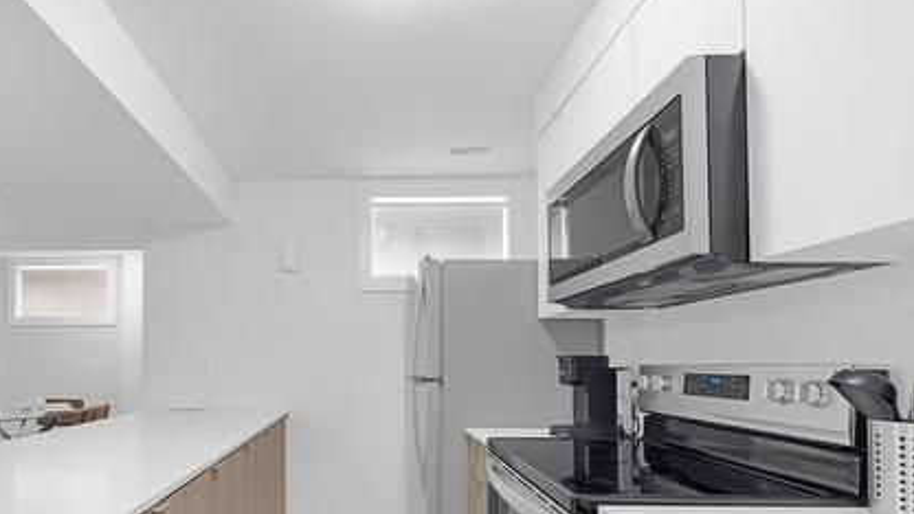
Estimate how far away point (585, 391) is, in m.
2.355
